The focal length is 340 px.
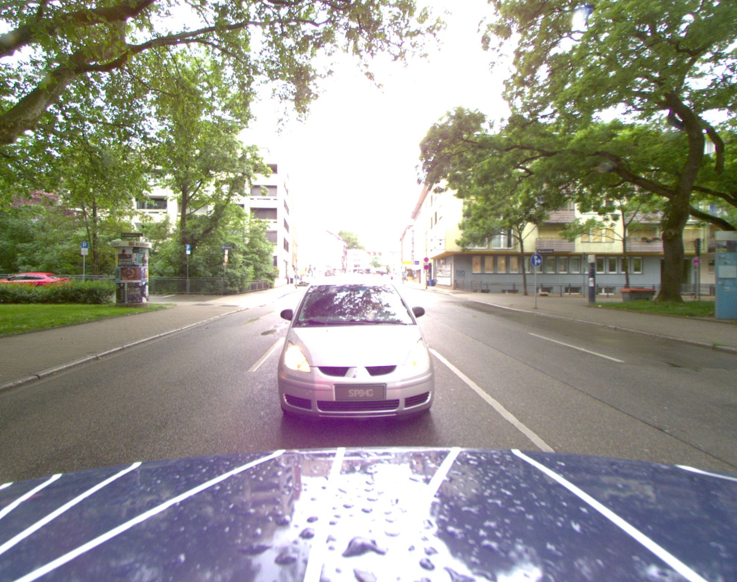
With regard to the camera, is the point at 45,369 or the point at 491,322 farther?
the point at 491,322

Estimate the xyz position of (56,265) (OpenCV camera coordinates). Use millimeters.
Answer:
(-22372, -1835, 22487)

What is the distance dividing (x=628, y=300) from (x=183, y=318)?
20844 mm

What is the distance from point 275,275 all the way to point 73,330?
29820 millimetres

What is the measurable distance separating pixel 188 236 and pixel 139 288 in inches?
478

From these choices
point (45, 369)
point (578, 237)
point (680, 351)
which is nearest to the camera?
point (45, 369)

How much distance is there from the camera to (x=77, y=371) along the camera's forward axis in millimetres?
5789

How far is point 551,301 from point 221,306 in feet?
65.5

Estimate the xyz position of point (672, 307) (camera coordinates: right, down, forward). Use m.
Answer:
(11.68, 0.61, 14.24)

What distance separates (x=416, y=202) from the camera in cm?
6593

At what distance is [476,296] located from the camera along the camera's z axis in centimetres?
2518

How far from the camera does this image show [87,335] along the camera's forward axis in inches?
339

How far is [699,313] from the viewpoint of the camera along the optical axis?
1306 cm

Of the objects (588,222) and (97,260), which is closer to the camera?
(97,260)

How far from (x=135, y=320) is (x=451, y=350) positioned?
10684mm

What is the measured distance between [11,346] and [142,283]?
6868mm

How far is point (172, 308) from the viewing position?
15432mm

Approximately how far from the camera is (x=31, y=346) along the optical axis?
7105mm

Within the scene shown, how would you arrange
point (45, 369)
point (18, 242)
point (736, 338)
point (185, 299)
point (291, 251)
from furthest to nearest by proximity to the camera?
point (291, 251) → point (18, 242) → point (185, 299) → point (736, 338) → point (45, 369)

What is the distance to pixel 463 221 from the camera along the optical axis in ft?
95.9

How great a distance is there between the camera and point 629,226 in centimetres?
3079

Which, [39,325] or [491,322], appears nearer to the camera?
[39,325]

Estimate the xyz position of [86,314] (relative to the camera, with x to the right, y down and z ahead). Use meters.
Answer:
(-10.03, 0.83, 11.30)
